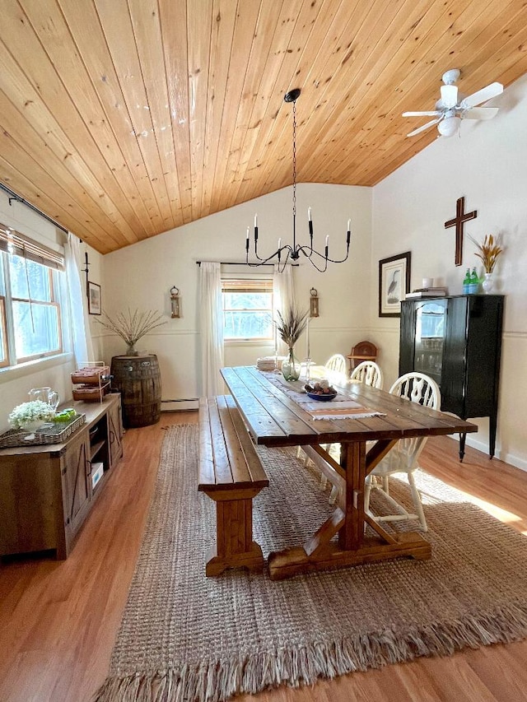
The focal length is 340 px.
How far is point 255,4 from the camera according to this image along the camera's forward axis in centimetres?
147

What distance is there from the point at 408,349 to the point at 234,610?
303cm

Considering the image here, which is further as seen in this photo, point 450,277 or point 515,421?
point 450,277

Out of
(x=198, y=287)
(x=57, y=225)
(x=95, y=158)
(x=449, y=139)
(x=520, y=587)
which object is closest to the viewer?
(x=520, y=587)

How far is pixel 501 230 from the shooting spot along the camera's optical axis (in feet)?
9.84

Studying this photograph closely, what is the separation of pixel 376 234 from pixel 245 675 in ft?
16.0

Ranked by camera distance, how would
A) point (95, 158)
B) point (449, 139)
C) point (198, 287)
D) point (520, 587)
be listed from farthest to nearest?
point (198, 287), point (449, 139), point (95, 158), point (520, 587)

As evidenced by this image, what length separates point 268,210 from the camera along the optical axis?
464 centimetres

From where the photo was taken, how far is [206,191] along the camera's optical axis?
357cm

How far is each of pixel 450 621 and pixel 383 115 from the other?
3.61 m

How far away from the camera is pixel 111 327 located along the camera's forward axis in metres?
4.41

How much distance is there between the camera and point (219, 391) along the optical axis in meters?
4.59

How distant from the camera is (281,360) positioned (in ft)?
12.2

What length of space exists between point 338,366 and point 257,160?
2.12 metres

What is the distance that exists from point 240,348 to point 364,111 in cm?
297

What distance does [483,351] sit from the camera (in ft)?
9.77

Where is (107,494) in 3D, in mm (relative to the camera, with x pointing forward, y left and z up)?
(2492, 1134, -1041)

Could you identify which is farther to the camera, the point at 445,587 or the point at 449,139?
the point at 449,139

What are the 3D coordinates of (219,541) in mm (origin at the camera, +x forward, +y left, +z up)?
(1691, 217, -942)

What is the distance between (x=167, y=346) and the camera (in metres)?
4.61

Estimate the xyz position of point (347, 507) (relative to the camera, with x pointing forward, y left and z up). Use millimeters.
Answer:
(1728, -425, -788)

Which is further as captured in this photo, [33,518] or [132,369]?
[132,369]

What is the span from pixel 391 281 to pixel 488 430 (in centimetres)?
218
